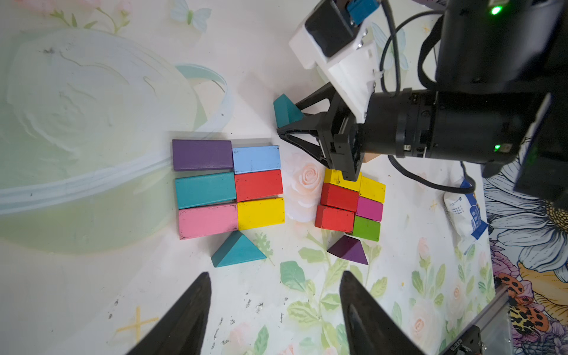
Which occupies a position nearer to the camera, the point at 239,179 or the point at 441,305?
the point at 239,179

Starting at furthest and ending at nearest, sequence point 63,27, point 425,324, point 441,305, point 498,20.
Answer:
point 441,305, point 425,324, point 63,27, point 498,20

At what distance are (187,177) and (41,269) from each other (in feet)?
0.43

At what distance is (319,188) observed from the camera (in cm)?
29.6

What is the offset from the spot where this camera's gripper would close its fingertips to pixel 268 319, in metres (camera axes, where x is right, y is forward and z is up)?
(-0.012, 0.155, -0.124)

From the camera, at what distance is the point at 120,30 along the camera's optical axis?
0.20 m

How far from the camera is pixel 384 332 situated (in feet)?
0.20

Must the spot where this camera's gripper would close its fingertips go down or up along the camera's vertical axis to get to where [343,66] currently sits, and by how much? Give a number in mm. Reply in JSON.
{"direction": "up", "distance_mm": 123}

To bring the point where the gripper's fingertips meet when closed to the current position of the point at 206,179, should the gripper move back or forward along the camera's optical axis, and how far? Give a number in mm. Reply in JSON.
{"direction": "forward", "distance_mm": 116}

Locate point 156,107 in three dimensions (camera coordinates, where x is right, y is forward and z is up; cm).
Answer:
(-12.7, 20.8, 6.3)

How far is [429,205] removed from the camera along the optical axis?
427mm

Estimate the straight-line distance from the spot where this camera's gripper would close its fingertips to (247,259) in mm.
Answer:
129

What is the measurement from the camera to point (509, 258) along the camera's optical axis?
1.907 feet

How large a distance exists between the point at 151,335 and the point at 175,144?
17.0cm

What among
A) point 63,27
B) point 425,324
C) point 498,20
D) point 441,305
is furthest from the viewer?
point 441,305

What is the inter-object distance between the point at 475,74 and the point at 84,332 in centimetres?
36.1

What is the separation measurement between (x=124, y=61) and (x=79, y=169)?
10.6cm

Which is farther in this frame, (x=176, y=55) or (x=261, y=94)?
(x=261, y=94)

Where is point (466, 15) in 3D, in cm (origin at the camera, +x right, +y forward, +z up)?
(11.7, 12.4, 9.1)

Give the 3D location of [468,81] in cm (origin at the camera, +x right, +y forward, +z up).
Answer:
(13.3, 13.8, 5.9)

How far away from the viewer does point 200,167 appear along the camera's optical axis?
209mm

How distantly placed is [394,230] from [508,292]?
1.856 ft

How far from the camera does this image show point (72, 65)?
18.1 centimetres

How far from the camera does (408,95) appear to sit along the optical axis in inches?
7.20

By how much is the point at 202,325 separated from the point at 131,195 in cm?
16.1

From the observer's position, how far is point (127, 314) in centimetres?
18.8

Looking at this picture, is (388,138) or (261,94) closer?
(388,138)
